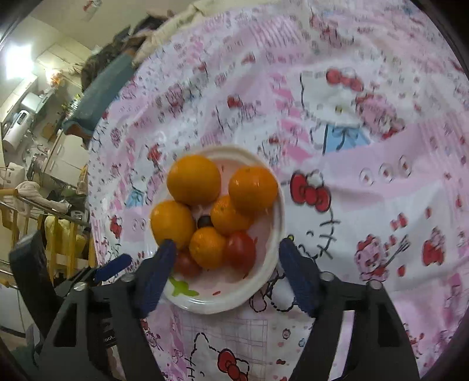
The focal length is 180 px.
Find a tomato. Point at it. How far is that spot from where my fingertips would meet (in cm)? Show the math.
Where the fingertips would meet: pixel (228, 245), depth: about 12.9 cm
Tomato: pixel (240, 249), depth: about 15.9 cm
Forward = object depth - fingertip depth = 15.9 - 12.9 = 3.0 cm
Right of the fingertips: about 1.0 cm
Down from the fingertips: about 1.2 cm
Straight-line distance = sqrt(forward^2 + right^2 + down^2) = sqrt(3.0^2 + 1.0^2 + 1.2^2) = 3.4 cm
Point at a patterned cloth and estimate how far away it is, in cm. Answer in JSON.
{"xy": [351, 95], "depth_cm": 14.8}
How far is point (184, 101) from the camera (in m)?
0.324
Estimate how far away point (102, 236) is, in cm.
32.3
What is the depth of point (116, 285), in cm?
6.5
